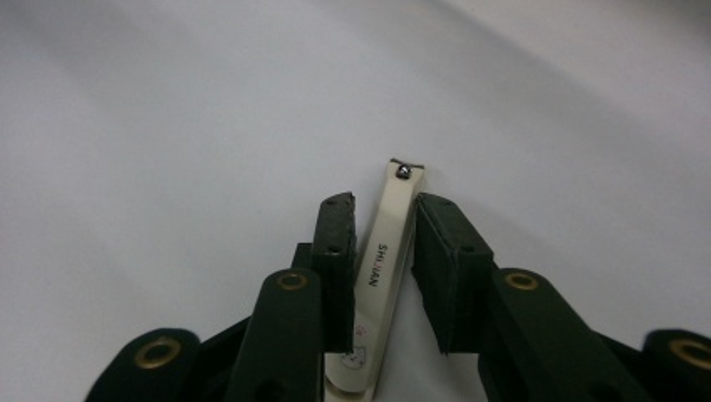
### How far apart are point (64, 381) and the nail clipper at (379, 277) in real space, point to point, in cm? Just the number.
10.1

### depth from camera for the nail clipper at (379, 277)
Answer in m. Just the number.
0.088

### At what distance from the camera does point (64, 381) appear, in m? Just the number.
0.107

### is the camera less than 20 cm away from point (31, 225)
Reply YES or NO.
YES

